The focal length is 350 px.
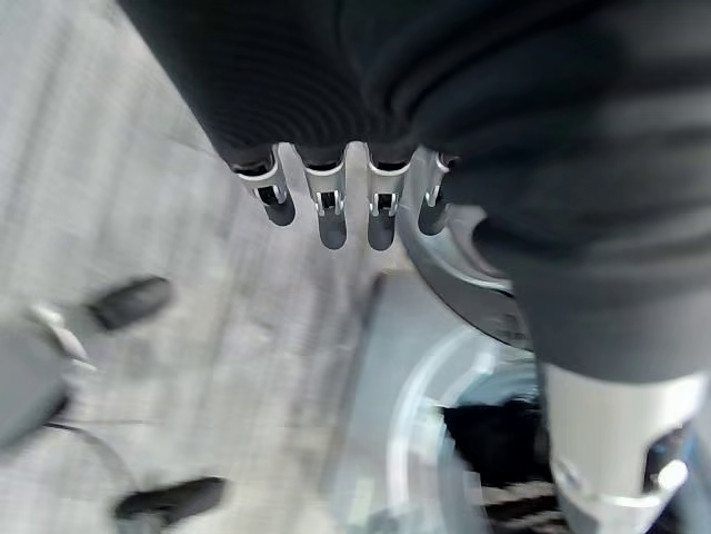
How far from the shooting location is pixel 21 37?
417mm

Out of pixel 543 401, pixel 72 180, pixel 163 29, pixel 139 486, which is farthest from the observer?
pixel 139 486

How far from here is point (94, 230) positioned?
1.586 ft

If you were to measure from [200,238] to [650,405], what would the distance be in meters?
0.592

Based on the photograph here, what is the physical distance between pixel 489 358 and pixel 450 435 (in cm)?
14.3

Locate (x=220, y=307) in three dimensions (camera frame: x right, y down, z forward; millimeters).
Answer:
(-243, 36, 589)

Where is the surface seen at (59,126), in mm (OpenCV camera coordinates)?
(-396, -208, 449)

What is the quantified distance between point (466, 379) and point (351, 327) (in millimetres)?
280

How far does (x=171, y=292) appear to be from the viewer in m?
0.548

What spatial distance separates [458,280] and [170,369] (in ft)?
1.549

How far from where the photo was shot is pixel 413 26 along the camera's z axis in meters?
0.046

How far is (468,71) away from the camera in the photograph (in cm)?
4.9

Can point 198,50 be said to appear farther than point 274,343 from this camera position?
No

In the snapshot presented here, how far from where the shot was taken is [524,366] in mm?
455

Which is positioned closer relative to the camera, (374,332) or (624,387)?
(624,387)

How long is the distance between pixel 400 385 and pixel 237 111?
56.0 cm

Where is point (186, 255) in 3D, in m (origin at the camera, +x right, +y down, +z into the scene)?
(-0.281, -0.049, 0.550)

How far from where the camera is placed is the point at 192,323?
571 mm

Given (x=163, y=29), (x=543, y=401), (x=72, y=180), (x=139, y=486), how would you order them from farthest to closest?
1. (x=139, y=486)
2. (x=72, y=180)
3. (x=543, y=401)
4. (x=163, y=29)

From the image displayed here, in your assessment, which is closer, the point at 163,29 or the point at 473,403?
the point at 163,29

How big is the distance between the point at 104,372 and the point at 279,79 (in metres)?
0.603

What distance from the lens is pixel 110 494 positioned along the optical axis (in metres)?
0.544

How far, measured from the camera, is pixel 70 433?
1.657 feet
